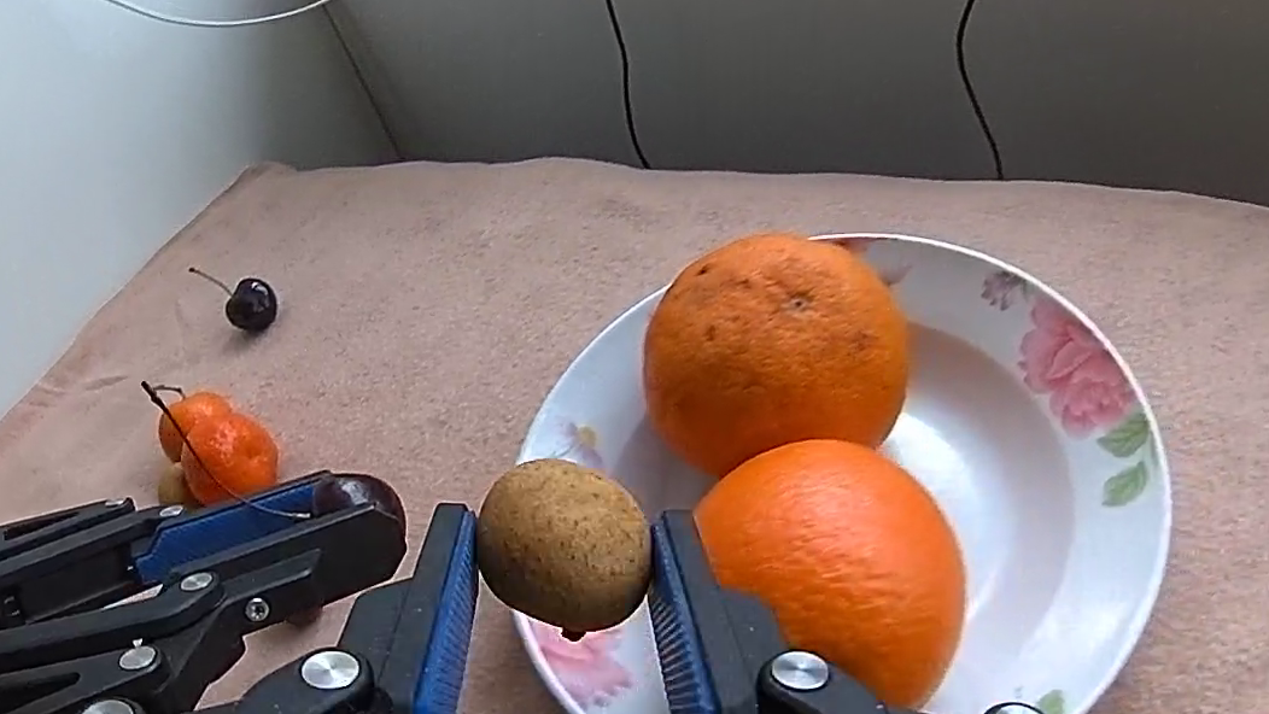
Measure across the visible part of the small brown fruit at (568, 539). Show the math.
True size ≈ 2.5 cm
Edge pixels: (532, 617), (599, 473)
Size in pixels = sqrt((599 - 532)^2 + (617 - 473)^2) = 159 px
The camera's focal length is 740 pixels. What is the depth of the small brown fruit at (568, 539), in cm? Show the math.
Distance = focal length * true size / size in pixels = 740 * 2.5 / 159 = 11.6 cm
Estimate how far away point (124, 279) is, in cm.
46.2
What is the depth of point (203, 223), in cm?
49.6
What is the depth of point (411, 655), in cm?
8.1
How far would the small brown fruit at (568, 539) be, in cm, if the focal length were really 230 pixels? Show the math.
Distance = focal length * true size / size in pixels = 230 * 2.5 / 159 = 3.6 cm
